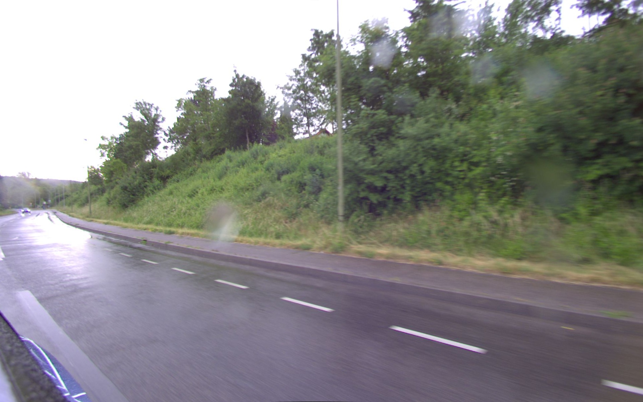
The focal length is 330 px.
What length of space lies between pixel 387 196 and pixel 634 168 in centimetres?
556

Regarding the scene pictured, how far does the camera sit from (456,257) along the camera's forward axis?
7.67m

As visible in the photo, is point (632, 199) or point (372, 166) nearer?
point (632, 199)

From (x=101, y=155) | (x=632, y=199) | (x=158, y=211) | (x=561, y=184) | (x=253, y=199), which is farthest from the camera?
(x=101, y=155)

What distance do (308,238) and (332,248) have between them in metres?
2.05

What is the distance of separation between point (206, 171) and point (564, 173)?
24.9m

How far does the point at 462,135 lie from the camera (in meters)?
9.41

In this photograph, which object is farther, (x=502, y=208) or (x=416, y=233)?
(x=416, y=233)

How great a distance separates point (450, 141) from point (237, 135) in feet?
88.7

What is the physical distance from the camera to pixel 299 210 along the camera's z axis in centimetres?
1395

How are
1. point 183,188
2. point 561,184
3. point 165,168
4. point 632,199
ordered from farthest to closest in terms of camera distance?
point 165,168 > point 183,188 > point 561,184 > point 632,199

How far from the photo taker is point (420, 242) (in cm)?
857

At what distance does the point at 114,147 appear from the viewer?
4837 centimetres

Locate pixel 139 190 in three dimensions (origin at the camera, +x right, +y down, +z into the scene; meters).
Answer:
(-15.67, -0.83, 29.53)

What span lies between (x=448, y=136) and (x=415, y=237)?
3.64 m

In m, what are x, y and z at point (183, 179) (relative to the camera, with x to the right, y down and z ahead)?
(-11.88, -1.77, 29.86)

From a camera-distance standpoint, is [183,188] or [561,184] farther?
[183,188]

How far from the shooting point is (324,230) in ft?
37.3

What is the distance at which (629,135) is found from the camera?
671cm

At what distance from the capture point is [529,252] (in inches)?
271

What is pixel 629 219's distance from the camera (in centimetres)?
644

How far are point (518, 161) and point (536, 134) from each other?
67 centimetres

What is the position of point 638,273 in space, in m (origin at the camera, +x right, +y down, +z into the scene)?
(5.16, 1.15, 5.36)
